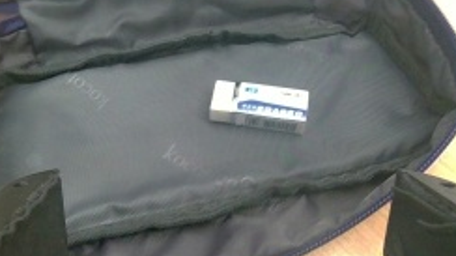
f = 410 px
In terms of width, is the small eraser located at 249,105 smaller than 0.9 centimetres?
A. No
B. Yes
A

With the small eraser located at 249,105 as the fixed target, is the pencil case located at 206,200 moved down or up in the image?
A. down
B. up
B

